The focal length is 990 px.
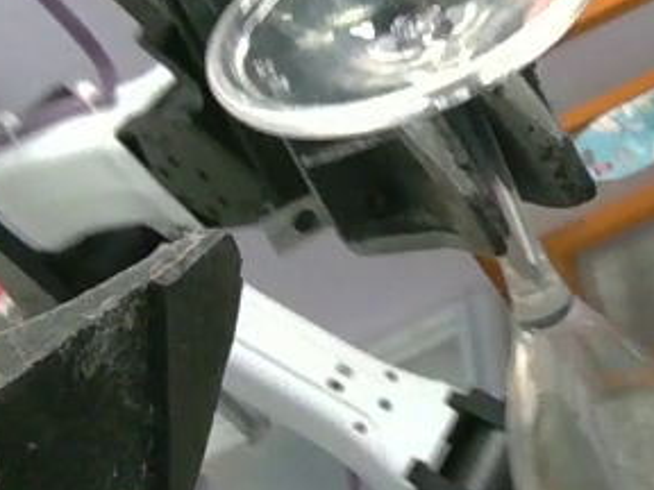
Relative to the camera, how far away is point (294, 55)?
6.69 inches

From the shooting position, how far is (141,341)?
0.398 feet

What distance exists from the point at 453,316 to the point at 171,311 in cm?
76.3

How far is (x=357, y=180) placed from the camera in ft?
0.739

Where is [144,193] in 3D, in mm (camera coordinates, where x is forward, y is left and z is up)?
(455, 78, 24)

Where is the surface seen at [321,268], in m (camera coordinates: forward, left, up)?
(0.877, 0.002, -0.019)

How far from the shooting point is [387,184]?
22.2 centimetres

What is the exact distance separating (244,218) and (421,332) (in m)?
0.535

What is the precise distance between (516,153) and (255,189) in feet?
0.646

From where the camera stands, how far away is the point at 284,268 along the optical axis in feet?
2.882

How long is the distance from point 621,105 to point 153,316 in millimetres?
606

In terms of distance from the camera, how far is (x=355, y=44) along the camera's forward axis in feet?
0.559

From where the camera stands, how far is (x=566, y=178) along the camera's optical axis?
6.20 inches

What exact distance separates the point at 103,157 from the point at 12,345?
344 mm

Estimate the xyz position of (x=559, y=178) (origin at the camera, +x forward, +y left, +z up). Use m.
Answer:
(0.158, -0.038, 0.011)

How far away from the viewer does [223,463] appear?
3.083 ft

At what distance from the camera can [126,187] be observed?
1.499 feet

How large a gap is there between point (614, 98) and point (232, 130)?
41.8 centimetres
